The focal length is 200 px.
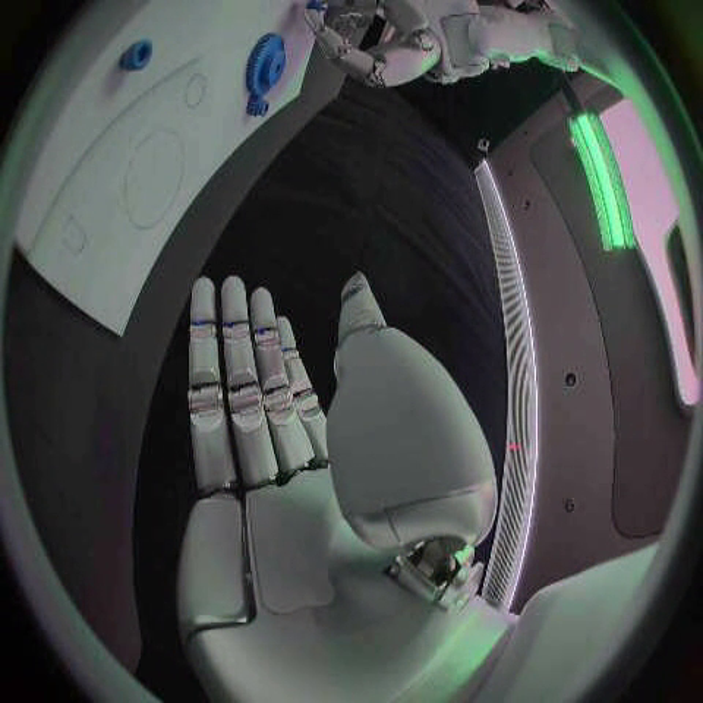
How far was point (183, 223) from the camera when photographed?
0.142 m

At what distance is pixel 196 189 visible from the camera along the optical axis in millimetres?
140

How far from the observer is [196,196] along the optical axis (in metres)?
0.144
